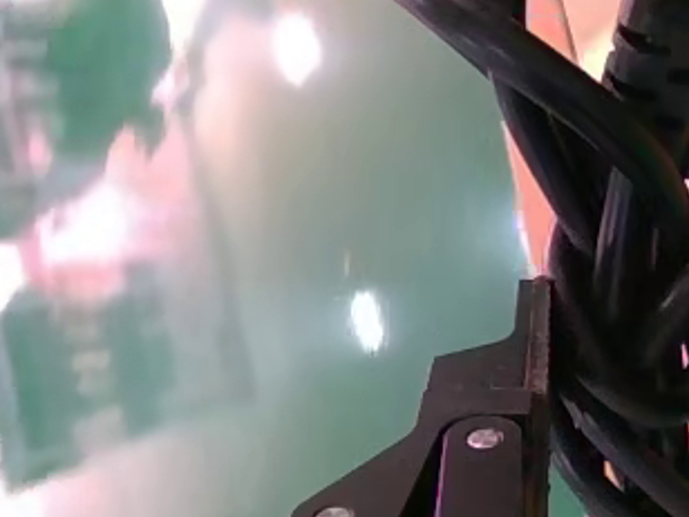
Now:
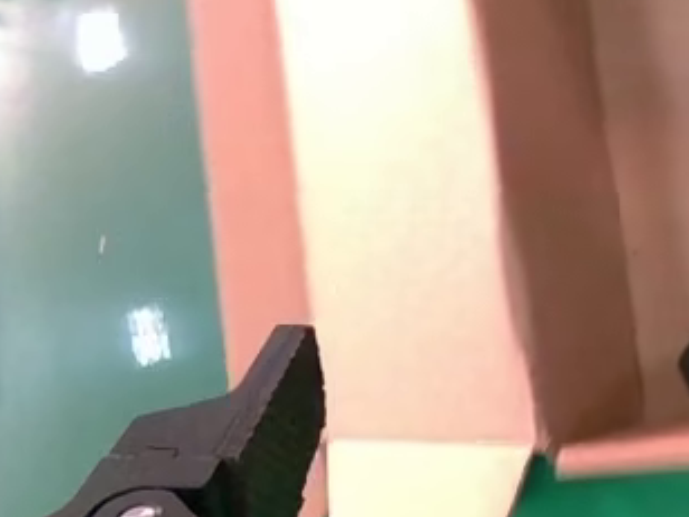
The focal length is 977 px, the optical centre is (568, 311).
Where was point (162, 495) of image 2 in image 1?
on the gripper
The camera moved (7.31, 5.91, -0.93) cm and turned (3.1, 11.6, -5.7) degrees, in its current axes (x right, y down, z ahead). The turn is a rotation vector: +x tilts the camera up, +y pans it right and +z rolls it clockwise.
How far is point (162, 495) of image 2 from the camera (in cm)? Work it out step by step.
In image 1: it moves with the camera, so can't triangulate
Depth by eye ≈ 11.2 cm
